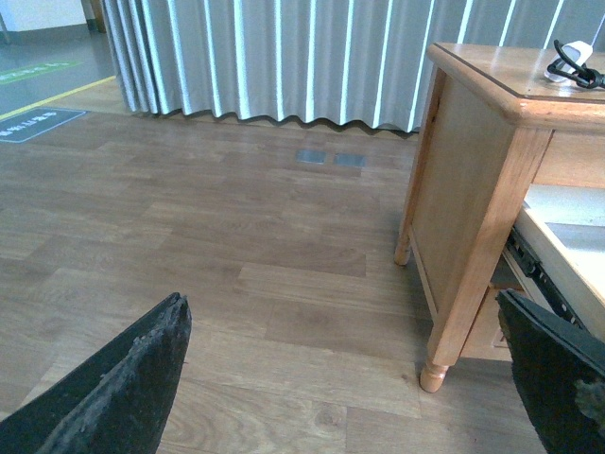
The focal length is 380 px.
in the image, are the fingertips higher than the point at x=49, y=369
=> Yes
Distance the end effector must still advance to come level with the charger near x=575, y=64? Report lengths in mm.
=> 344 mm
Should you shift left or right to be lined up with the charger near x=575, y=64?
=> Right
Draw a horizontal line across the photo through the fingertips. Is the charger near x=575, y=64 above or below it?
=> Above
